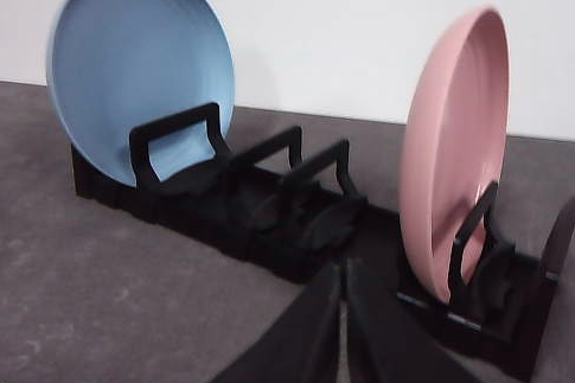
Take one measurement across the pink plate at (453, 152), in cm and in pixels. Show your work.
True size ≈ 17.1 cm
Edge pixels: (432, 293), (474, 11)
Apparent size = sqrt((474 - 432)^2 + (293 - 11)^2) = 285 px
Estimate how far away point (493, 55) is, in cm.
39.6
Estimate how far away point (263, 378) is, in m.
0.076
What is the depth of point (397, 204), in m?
0.527
